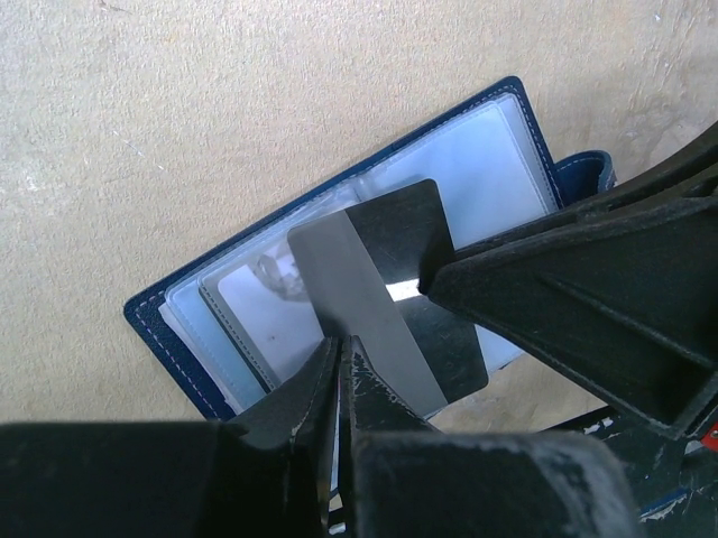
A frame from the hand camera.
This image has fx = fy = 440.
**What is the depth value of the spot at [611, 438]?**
0.219 m.

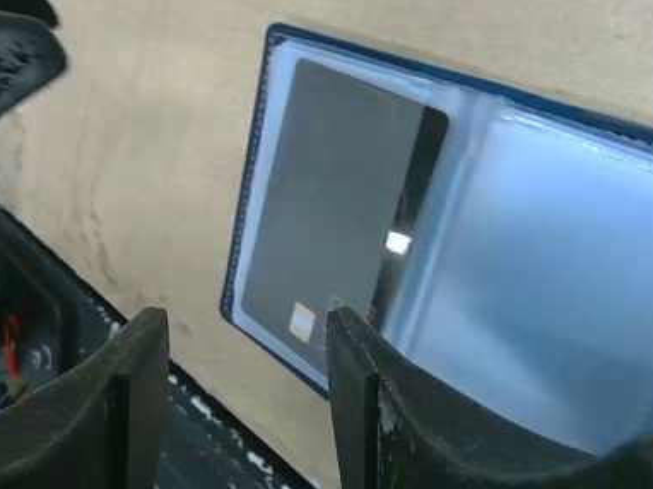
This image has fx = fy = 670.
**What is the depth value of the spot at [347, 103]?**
0.183 m.

